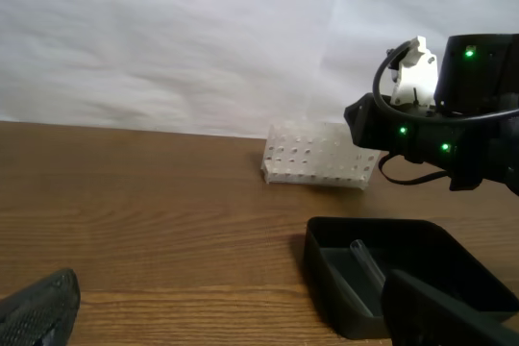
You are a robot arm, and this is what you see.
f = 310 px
Q1. What's the left-right separation from the fingertips to the white test tube rack at (x=316, y=159)? No need to be exact.
A1. 12 cm right

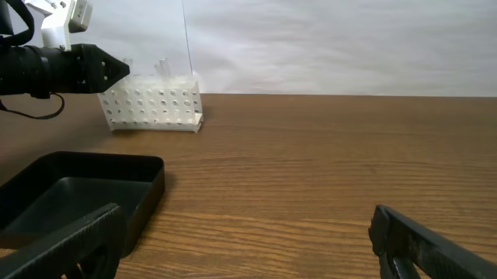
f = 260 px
Q2. What's the left-right separation from the fingertips to the rack at (x=151, y=101)? No need to be exact.
A2. 18 cm left

